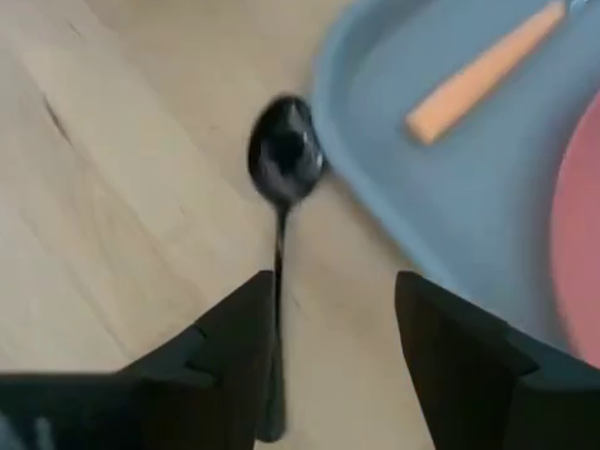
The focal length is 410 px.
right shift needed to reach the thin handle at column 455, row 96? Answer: yes
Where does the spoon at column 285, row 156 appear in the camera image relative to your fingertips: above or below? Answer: above
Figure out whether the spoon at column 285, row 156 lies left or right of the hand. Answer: left
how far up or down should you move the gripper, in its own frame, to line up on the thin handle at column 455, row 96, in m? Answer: 0.041 meters up
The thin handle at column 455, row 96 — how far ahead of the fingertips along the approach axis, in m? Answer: 0.142 meters
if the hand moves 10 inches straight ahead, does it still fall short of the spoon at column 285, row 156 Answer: no
